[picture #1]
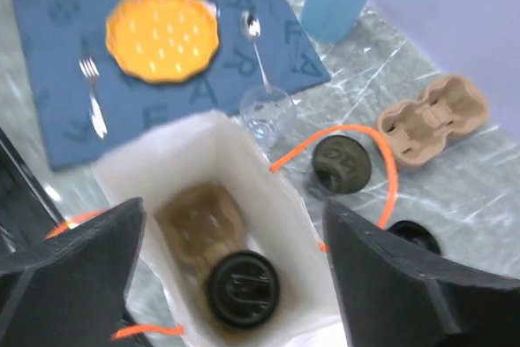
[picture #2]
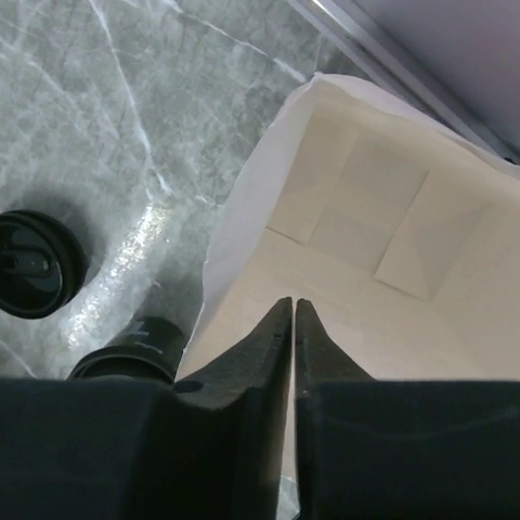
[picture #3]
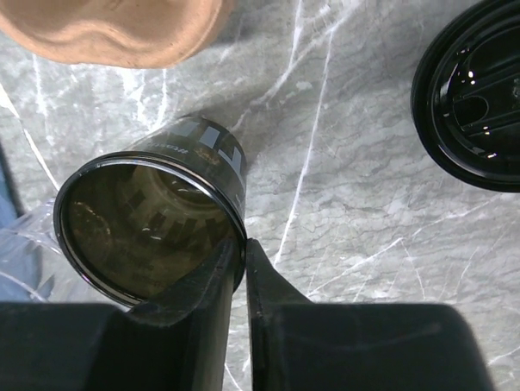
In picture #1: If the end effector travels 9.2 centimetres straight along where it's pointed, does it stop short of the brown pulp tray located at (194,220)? yep
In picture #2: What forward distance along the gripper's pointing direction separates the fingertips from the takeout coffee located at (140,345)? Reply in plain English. The takeout coffee located at (140,345): 7.5 centimetres.
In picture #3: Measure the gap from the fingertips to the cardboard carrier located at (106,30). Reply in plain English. Roughly 10.5 centimetres.
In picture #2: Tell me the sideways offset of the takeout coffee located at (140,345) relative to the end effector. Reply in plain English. 12.4 centimetres to the left, roughly.
